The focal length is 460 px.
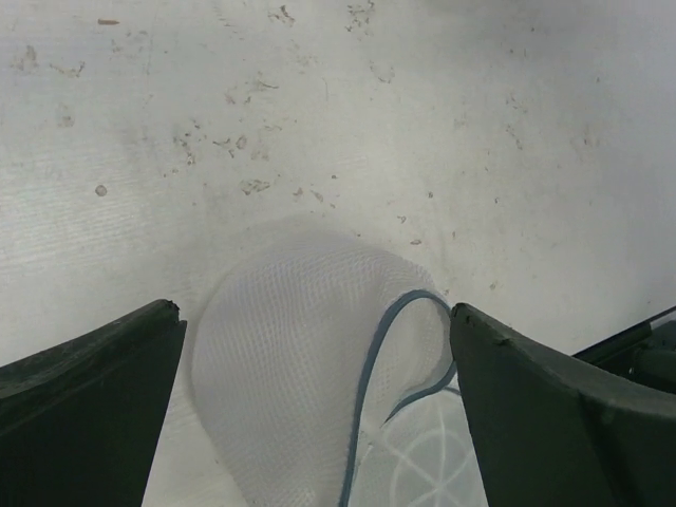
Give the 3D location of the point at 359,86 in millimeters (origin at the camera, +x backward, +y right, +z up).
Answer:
(-375, 17, 137)

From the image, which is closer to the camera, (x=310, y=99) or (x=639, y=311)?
(x=310, y=99)

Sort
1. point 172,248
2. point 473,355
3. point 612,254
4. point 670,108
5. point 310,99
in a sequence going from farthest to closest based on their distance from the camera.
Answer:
point 670,108
point 612,254
point 310,99
point 172,248
point 473,355

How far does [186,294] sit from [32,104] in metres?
0.149

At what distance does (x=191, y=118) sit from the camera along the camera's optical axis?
0.315m

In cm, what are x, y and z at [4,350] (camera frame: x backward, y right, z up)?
(-26.2, -19.7, -5.7)

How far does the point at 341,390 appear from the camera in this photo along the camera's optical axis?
234 millimetres

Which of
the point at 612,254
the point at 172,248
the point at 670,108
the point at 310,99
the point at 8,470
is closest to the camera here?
the point at 8,470

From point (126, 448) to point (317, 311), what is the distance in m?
0.151

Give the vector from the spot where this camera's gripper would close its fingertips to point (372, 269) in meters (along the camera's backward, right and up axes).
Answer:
(-0.100, 0.027, 0.010)

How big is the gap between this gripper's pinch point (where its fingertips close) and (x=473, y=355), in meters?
0.052

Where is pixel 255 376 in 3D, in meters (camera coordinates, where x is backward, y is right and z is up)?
(-0.262, -0.048, -0.071)

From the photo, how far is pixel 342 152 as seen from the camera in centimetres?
36.7

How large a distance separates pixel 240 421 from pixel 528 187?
0.353m

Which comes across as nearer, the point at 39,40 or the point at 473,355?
the point at 473,355

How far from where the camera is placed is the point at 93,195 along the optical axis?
286 mm

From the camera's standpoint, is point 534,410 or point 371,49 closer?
point 534,410

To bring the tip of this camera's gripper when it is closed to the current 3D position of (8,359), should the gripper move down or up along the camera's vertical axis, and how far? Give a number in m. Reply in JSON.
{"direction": "down", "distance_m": 0.044}

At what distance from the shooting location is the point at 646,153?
0.547m

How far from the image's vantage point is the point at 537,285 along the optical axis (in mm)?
459

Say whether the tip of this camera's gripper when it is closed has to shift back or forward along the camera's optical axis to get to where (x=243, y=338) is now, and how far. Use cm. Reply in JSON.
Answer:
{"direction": "forward", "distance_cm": 11.6}

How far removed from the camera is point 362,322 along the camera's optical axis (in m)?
0.233

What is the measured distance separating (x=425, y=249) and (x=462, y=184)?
7.4 centimetres

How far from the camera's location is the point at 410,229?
39.3 centimetres

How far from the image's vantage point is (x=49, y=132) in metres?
0.276

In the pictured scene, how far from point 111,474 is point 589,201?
1.721 feet

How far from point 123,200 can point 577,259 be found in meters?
0.440
